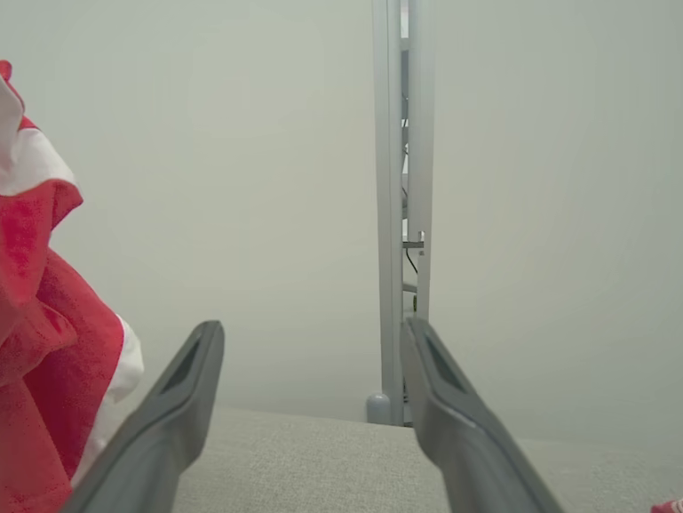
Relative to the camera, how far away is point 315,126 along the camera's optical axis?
0.617m

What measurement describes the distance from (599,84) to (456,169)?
0.189 m

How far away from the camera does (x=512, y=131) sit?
0.581 m

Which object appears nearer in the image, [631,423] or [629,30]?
[629,30]

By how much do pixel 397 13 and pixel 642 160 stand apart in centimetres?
35.5

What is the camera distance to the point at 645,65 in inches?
20.96

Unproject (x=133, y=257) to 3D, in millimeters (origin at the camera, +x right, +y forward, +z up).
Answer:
(-349, 713, -2)

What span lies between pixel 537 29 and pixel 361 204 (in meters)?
0.303

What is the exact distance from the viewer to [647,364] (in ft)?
2.023

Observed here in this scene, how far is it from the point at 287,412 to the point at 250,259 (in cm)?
26.8

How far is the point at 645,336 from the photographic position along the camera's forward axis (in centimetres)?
60.8

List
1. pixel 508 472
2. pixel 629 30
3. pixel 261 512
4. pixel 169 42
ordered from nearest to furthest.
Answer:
pixel 508 472 → pixel 261 512 → pixel 629 30 → pixel 169 42

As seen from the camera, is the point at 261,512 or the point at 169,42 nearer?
the point at 261,512

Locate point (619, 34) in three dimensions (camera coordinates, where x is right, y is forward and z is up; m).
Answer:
(0.324, 0.530, 0.260)

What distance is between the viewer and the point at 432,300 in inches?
25.99

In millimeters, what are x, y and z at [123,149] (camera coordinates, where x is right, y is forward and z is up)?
(-346, 669, 169)

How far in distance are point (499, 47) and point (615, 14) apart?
128 mm

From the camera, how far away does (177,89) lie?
632 millimetres

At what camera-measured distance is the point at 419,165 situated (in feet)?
2.021

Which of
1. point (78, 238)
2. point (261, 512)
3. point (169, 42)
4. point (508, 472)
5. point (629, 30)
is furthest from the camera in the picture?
point (78, 238)

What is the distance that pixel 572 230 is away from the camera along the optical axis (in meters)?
0.595

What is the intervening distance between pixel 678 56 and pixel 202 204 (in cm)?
63.9

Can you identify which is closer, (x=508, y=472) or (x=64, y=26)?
(x=508, y=472)
